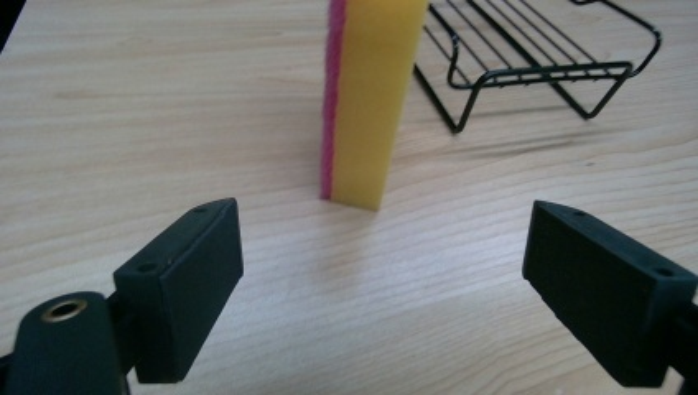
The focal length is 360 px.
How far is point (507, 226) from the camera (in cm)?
18.6
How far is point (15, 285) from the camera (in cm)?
14.2
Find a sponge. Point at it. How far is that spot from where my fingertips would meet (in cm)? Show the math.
Where the fingertips would meet: pixel (379, 221), depth: about 11.4 cm
Sponge: pixel (374, 25), depth: about 11.1 cm
Forward = object depth - fingertip depth = 11.1 - 11.4 = -0.3 cm
Right of the fingertips: about -0.2 cm
Down from the fingertips: about -6.1 cm
Distance = sqrt(forward^2 + right^2 + down^2) = sqrt((-0.3)^2 + (-0.2)^2 + (-6.1)^2) = 6.1 cm
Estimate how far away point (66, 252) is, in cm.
15.3
